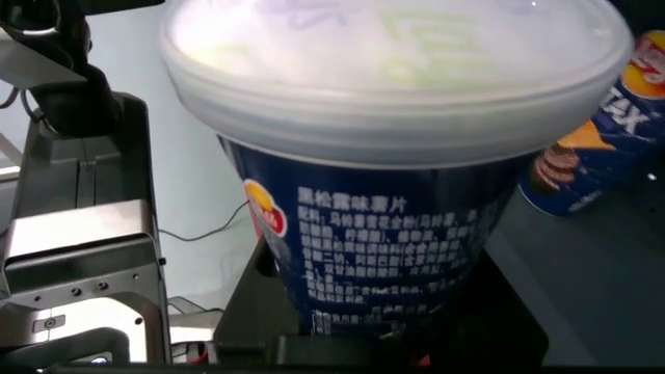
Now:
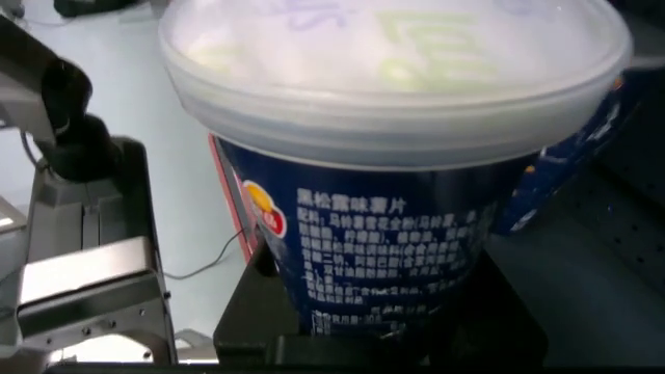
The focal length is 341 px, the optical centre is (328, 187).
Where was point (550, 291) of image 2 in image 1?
[600, 280]
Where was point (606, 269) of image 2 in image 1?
[661, 261]
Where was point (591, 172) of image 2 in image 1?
[657, 156]
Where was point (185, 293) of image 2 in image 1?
[190, 256]
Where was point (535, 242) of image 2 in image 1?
[584, 227]
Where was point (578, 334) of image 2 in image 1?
[631, 327]
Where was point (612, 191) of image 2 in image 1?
out of view
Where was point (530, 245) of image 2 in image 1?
[579, 230]
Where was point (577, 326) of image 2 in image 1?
[629, 319]
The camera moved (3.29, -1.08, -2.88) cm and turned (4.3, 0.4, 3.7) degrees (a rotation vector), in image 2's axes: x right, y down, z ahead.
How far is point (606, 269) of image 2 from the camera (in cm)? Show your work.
In image 1: (661, 261)
Lens distortion: small
With the camera's turn undone = (661, 261) rotated by (-4.3, -0.4, -3.7) degrees = (667, 266)
Shift in x = 667 - 606 = 61 px
Pixels from centre = 667 - 328 = 339 px
Depth = (focal length · move right - pixels from centre · move ahead) / shift = (341 · 3.29 - 339 · (-2.88)) / 61 = (1121.89 - (-976.32)) / 61 = 2098.21 / 61 = 34.4 cm
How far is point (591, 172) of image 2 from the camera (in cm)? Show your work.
In image 1: (657, 156)
Lens distortion: small
With the camera's turn undone = (657, 156) rotated by (-4.3, -0.4, -3.7) degrees = (649, 161)
Shift in x = 649 - 591 = 58 px
Pixels from centre = 649 - 328 = 321 px
Depth = (focal length · move right - pixels from centre · move ahead) / shift = (341 · 3.29 - 321 · (-2.88)) / 58 = (1121.89 - (-924.48)) / 58 = 2046.37 / 58 = 35.3 cm
